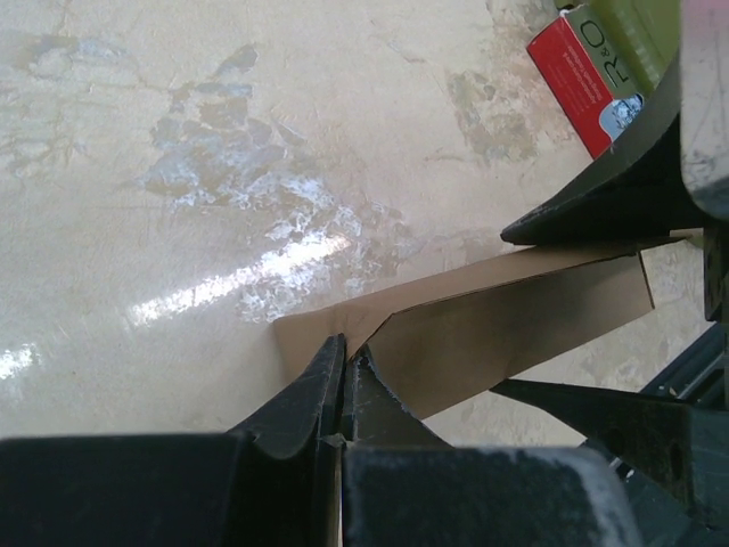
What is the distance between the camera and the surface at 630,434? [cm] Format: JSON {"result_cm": 12}
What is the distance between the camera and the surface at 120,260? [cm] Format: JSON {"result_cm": 22}
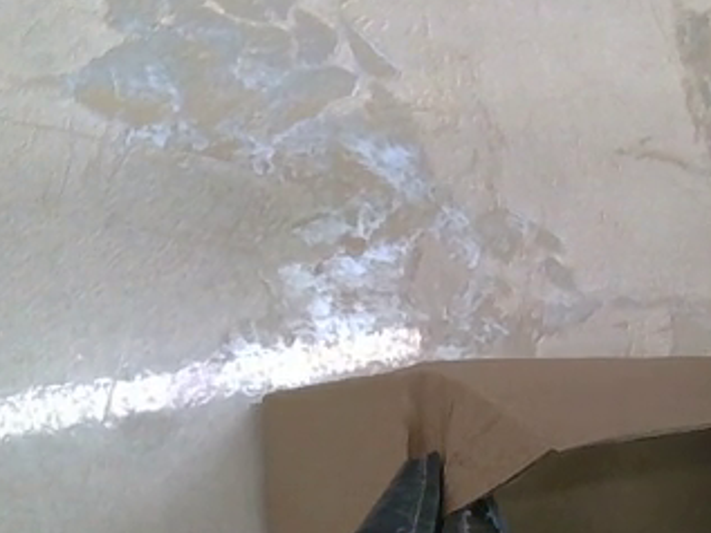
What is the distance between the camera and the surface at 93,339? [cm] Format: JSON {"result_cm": 23}
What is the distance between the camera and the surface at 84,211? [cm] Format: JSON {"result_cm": 24}
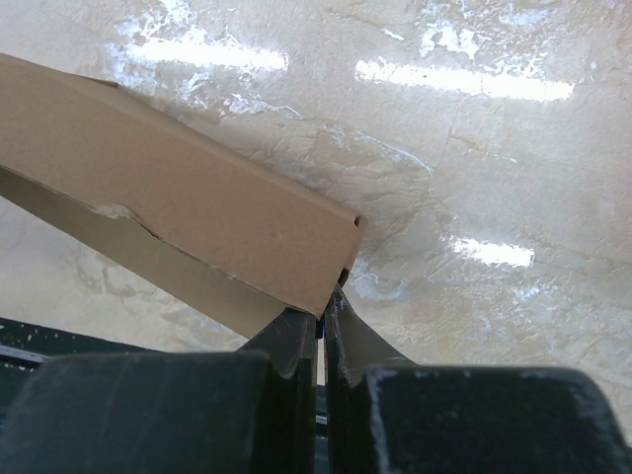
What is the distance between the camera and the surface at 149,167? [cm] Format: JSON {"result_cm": 15}
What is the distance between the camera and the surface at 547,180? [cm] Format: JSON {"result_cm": 21}
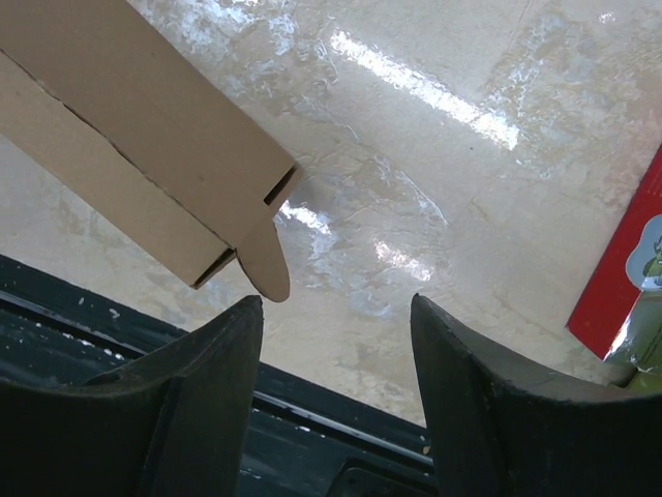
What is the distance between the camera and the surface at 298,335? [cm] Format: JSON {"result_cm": 30}
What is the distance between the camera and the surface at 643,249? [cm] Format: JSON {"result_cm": 25}
